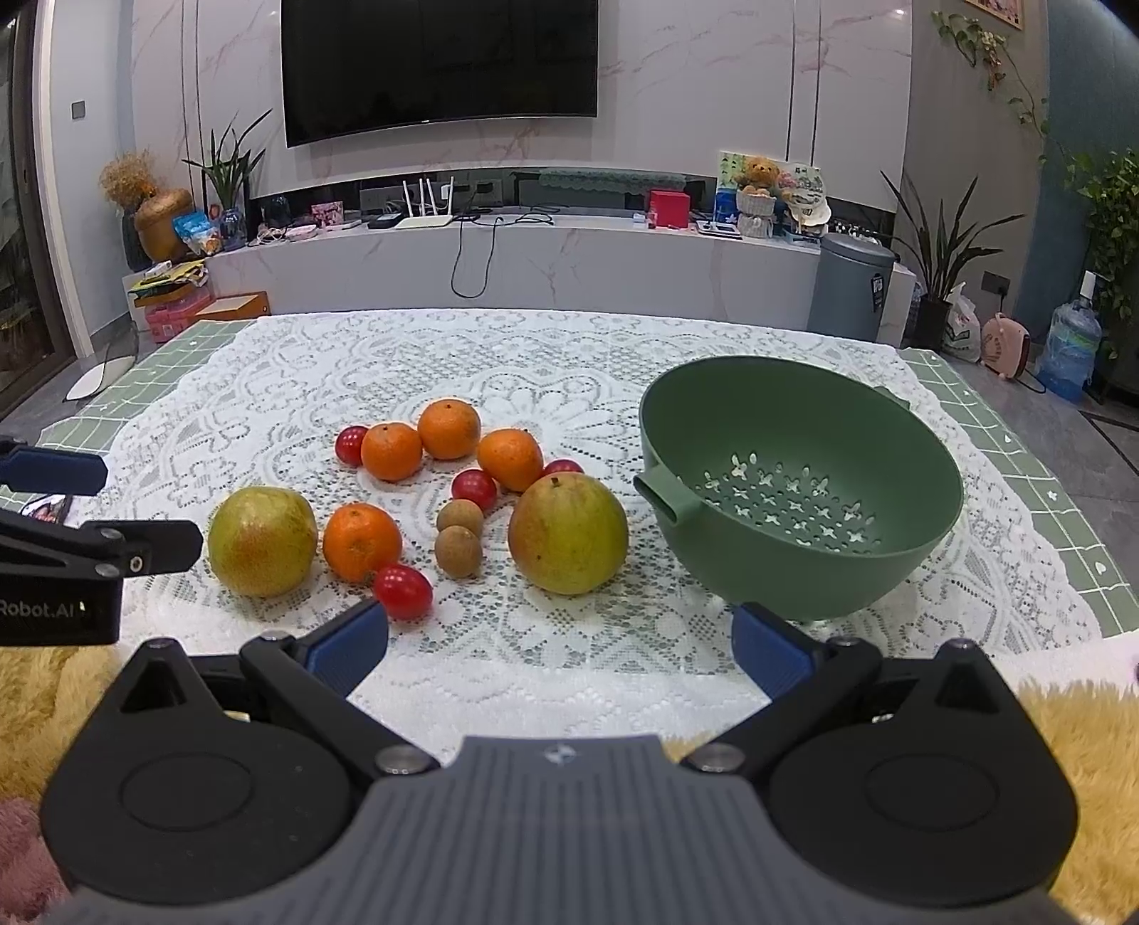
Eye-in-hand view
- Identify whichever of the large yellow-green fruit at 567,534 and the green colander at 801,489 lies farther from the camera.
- The green colander is more distant.
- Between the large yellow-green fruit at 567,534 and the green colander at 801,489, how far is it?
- Around 20.6 cm.
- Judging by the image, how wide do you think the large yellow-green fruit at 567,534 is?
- I'd estimate 6.2 cm.
